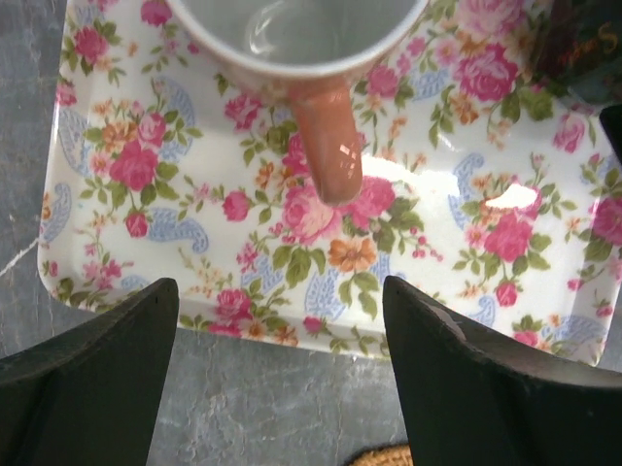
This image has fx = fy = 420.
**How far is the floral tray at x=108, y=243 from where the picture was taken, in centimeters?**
About 21.8 cm from the camera.

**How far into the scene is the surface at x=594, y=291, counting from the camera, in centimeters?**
Its depth is about 23.1 cm.

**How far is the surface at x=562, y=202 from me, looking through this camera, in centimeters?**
Around 23.3 cm.

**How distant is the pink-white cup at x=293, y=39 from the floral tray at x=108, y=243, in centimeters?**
Roughly 14.4 cm in a straight line.

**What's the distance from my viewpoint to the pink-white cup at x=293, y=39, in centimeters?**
Somewhere near 21.5 cm.

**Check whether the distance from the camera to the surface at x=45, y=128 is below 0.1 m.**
No.

